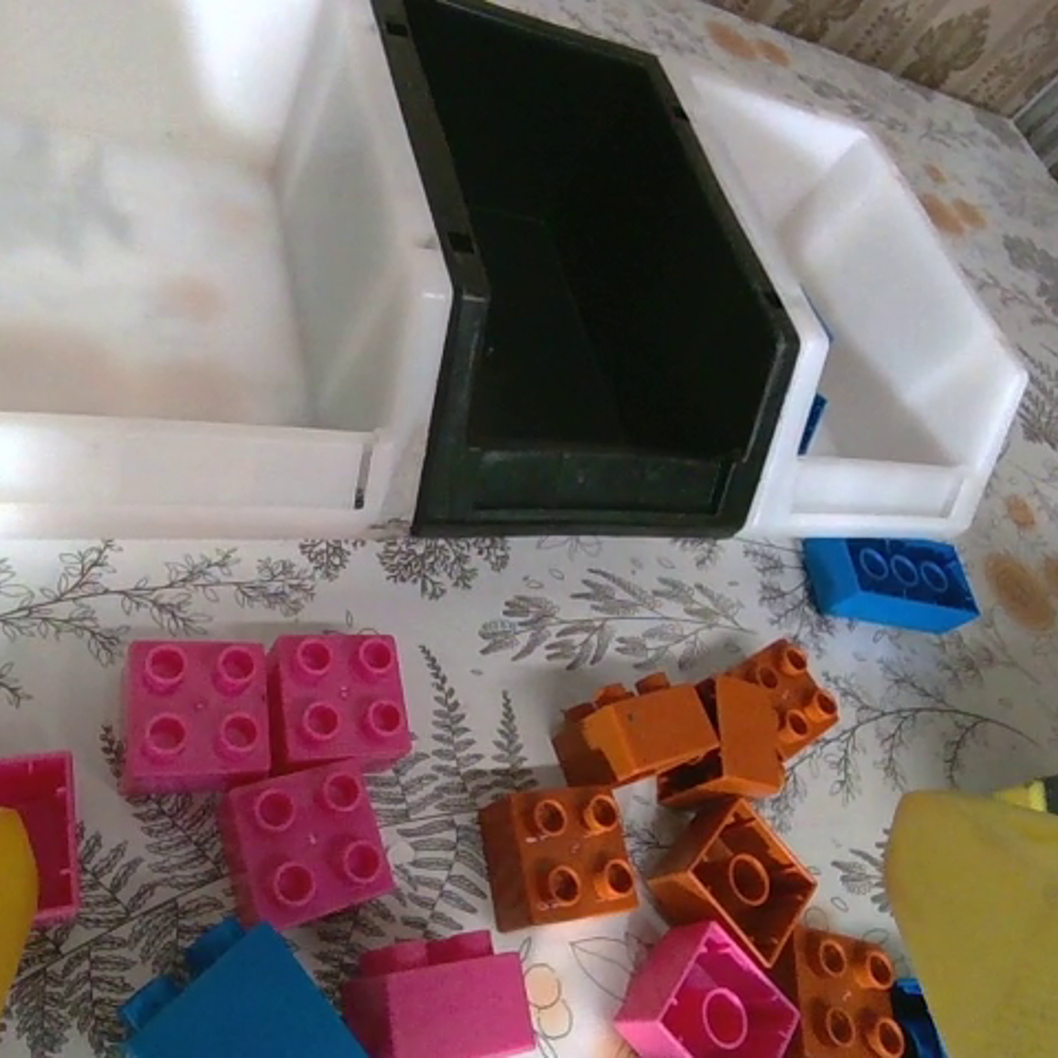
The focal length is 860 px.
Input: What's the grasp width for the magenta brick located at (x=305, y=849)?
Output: 3.4 centimetres
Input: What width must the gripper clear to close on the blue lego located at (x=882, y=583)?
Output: 3.3 centimetres
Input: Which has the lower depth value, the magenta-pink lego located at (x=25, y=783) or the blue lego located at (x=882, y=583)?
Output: the magenta-pink lego
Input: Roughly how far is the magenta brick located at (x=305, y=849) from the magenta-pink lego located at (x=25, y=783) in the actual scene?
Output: 6.0 centimetres
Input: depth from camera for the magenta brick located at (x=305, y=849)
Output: 19.0 centimetres
